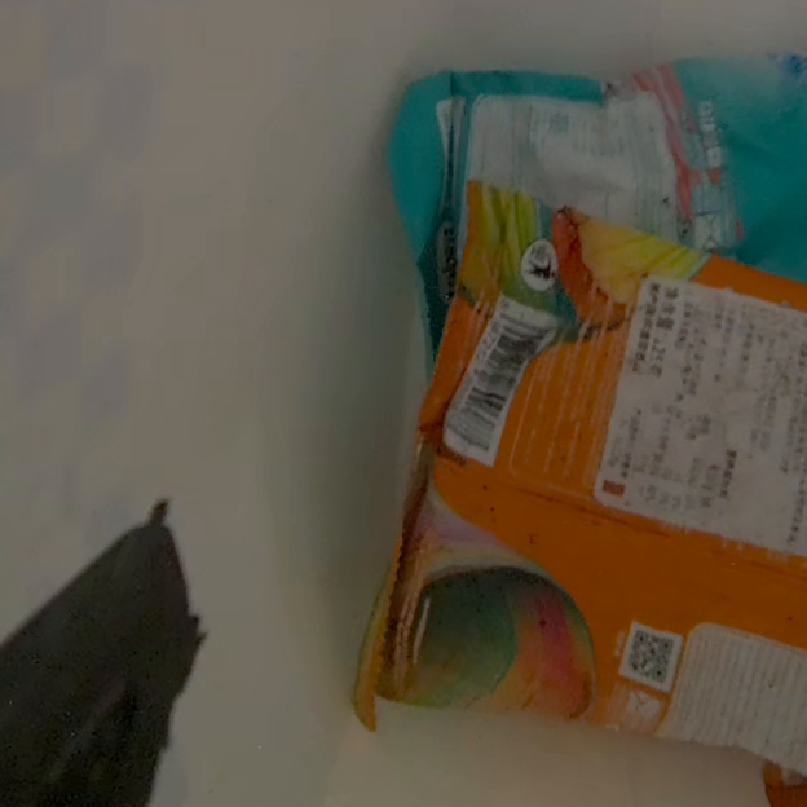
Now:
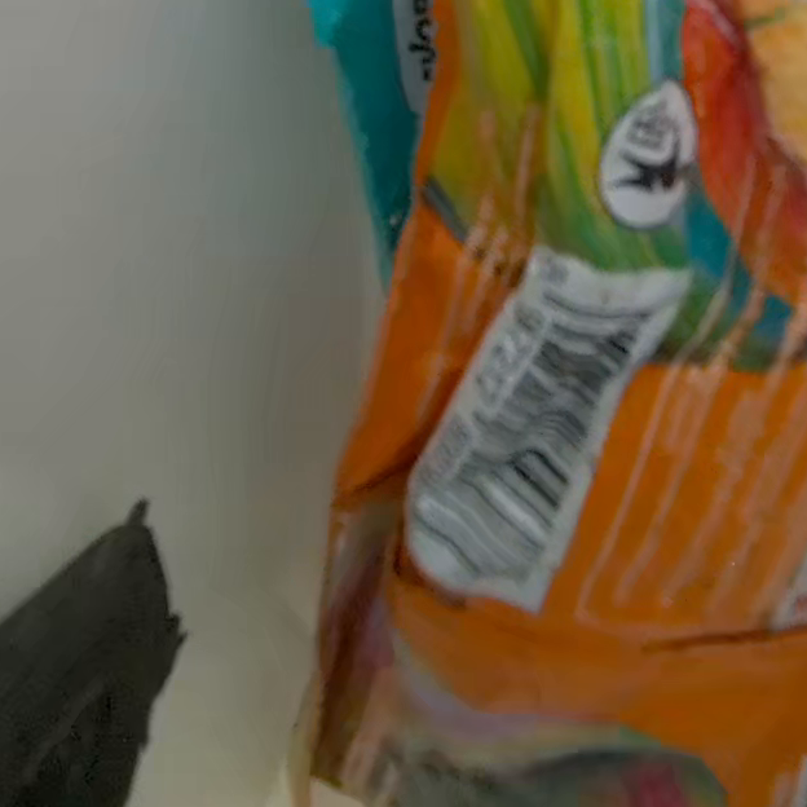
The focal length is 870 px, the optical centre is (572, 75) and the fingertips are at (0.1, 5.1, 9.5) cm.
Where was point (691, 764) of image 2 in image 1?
[566, 597]
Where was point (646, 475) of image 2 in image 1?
[533, 393]
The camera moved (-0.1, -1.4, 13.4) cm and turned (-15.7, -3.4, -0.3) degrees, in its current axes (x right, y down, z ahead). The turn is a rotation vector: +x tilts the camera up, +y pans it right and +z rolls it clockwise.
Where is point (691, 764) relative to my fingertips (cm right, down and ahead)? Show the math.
In image 1: (566, 597)
Lens distortion: small
With the camera's turn undone = (566, 597) rotated by (15.7, 3.4, 0.3) degrees = (614, 313)
Parallax in y = 313 - 764 = -451 px
Pixels from centre = 313 - 75 = 238 px
Depth = (focal length · move down - pixels from centre · move ahead) / parallax = (870 · (-1.4) - 238 · 13.4) / (-451) = (-1218 - 3189.2) / (-451) = -4407.2 / (-451) = 9.8 cm
Right of the camera ≈ 1.3 cm
Down from the camera ≈ 7.2 cm
Offset = (right, down, depth) - fingertips = (1.3, 7.2, 9.8) - (0.1, 5.1, 9.5) = (1.2, 2.1, 0.3) cm
Would the fingertips close on that exact spot? no
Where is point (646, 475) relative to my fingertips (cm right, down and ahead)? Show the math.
In image 1: (533, 393)
Lens distortion: small, but non-square pixels can throw off triangulation
Depth by eye ≈ 7.4 cm
Right of the camera ≈ 0.6 cm
Down from the camera ≈ 3.2 cm
Offset = (right, down, depth) - fingertips = (0.6, 3.2, 7.4) - (0.1, 5.1, 9.5) = (0.5, -1.9, -2.1) cm
Would the fingertips close on that exact spot? no
